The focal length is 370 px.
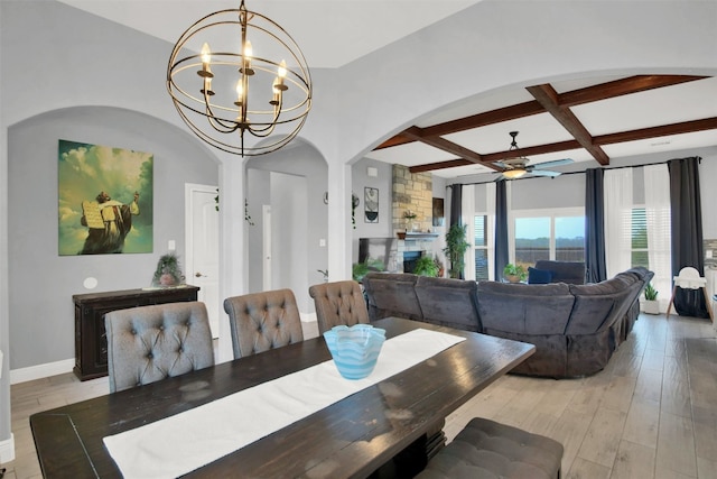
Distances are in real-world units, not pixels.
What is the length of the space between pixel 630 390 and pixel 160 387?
12.2 feet

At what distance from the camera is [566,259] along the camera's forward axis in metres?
7.79

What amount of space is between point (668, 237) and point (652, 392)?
4597 millimetres

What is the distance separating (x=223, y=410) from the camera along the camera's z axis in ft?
4.43

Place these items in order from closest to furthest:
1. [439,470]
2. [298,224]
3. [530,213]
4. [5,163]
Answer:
[439,470], [5,163], [298,224], [530,213]

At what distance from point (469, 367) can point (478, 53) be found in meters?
2.46

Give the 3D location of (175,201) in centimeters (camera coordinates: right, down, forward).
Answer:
(-225, -47, 460)

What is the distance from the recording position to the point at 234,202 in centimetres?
399

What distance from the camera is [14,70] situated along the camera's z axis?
8.58ft

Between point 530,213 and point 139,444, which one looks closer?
point 139,444

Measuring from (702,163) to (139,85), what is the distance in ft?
27.2

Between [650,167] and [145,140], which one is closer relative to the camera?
[145,140]

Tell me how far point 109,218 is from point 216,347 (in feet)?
6.15

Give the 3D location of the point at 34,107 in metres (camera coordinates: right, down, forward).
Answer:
(-2.34, -0.95, 2.70)

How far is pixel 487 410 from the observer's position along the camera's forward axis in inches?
117

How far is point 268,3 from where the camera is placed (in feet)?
9.59

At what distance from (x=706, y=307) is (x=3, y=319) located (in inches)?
345

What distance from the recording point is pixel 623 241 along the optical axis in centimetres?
702

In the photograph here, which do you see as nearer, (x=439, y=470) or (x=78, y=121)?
(x=439, y=470)

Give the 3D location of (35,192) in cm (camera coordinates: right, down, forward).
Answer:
(-313, -46, 362)

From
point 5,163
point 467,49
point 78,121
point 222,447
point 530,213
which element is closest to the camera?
point 222,447

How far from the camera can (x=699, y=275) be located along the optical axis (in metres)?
6.19

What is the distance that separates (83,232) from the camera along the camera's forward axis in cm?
390
